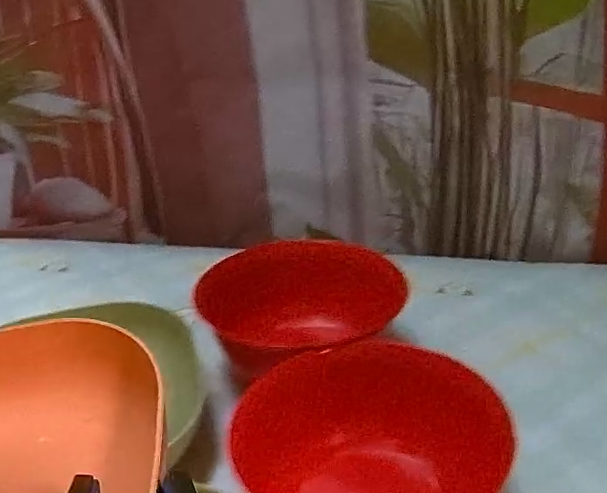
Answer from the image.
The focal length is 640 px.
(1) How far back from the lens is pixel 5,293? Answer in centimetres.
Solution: Close to 47 centimetres.
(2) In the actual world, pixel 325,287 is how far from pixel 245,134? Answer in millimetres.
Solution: 215 millimetres
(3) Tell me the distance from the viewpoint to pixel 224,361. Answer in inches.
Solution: It's roughly 15 inches from the lens.
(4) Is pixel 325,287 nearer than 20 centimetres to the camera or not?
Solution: no
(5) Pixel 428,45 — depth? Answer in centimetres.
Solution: Pixel 428,45 sits about 49 centimetres away.
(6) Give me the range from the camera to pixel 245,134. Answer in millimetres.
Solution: Roughly 567 millimetres.
